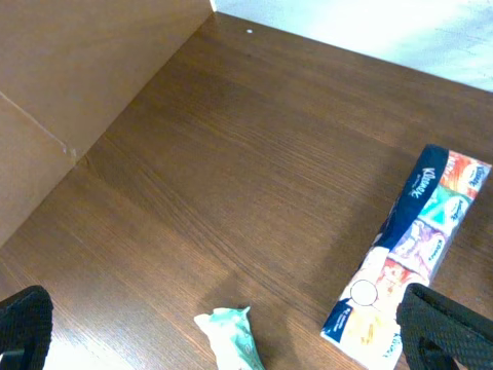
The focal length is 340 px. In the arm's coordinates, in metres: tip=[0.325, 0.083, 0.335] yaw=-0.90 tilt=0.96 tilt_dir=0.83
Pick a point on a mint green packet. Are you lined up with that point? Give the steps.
Mint green packet: pixel (224, 325)
Spot straight below the gripper: (298, 347)
Offset right in the picture ≈ -0.079 m
Offset up in the picture ≈ 0.021 m
Picture right, in the arm's axes = (cos(yaw), sin(yaw)) = (cos(-0.90), sin(-0.90)) = (0.622, -0.783)
Picture up, in the arm's axes = (-sin(yaw), cos(yaw)) = (0.783, 0.622)
Move = offset right * picture right + offset up * picture up = -0.079 * (0.622, -0.783) + 0.021 * (0.783, 0.622) = (-0.033, 0.075) m
Target = tip + move = (0.325, 0.083) + (-0.033, 0.075) = (0.292, 0.158) m
Distance to move = sqrt((-0.033)^2 + 0.075^2) = 0.082 m
Lined up (within 0.02 m)? 0.082 >= 0.02, so no
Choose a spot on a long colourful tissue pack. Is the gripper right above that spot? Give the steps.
Long colourful tissue pack: pixel (448, 176)
Spot straight below the gripper: (298, 347)
Offset right in the picture ≈ 0.188 m
Offset up in the picture ≈ 0.176 m
Picture right, in the arm's axes = (cos(yaw), sin(yaw)) = (cos(-0.90), sin(-0.90)) = (0.622, -0.783)
Picture up, in the arm's axes = (-sin(yaw), cos(yaw)) = (0.783, 0.622)
Move = offset right * picture right + offset up * picture up = 0.188 * (0.622, -0.783) + 0.176 * (0.783, 0.622) = (0.255, -0.038) m
Target = tip + move = (0.325, 0.083) + (0.255, -0.038) = (0.580, 0.045) m
Distance to move = sqrt(0.255^2 + (-0.038)^2) = 0.258 m
Lined up (within 0.02 m)? 0.258 >= 0.02, so no
